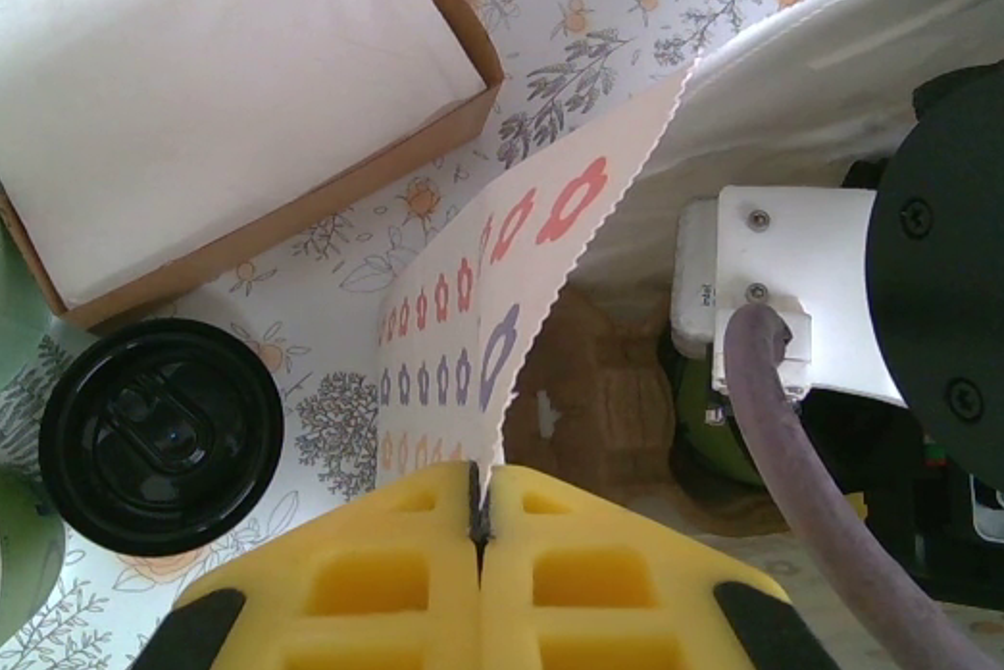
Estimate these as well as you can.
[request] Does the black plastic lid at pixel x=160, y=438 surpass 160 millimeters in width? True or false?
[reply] false
